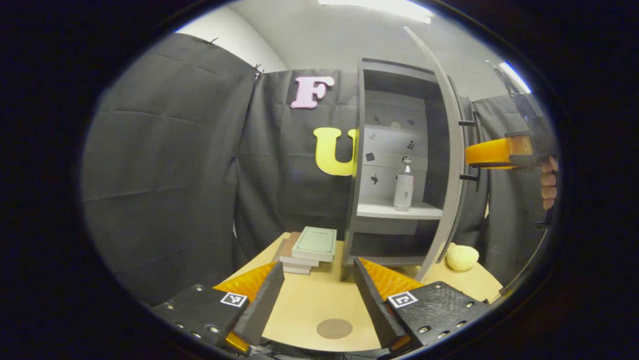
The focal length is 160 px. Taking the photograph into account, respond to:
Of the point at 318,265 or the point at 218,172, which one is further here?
the point at 218,172

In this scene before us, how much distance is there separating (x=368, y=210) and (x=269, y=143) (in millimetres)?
818

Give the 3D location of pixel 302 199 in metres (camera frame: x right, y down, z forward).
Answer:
(-0.105, 0.136, 0.993)

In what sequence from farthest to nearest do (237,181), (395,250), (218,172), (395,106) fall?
(237,181) → (218,172) → (395,106) → (395,250)

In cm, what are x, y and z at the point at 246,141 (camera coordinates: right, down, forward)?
(-51.1, -30.8, 102.4)

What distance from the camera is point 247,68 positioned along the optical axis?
3.080ft

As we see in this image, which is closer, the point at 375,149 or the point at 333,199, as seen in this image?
the point at 375,149

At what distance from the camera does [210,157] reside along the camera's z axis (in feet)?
2.613

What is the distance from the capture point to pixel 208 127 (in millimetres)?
752

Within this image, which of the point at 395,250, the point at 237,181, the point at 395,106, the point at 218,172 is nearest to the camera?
the point at 395,250

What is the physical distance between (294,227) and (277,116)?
2.901ft

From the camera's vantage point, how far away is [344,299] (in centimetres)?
42.4

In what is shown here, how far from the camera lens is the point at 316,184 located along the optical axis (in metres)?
0.981

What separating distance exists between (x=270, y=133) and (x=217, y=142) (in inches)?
14.78

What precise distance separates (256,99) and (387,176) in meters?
1.083

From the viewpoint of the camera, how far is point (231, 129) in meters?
0.922

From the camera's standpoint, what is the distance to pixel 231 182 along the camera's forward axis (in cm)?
95.6

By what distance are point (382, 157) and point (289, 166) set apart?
0.569m

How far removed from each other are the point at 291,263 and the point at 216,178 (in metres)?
0.697

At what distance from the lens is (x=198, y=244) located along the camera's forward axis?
0.686 m

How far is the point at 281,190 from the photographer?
1.021 meters

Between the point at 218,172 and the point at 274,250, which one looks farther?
the point at 218,172

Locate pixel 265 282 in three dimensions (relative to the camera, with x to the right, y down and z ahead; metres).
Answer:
(-0.044, 0.094, 0.100)
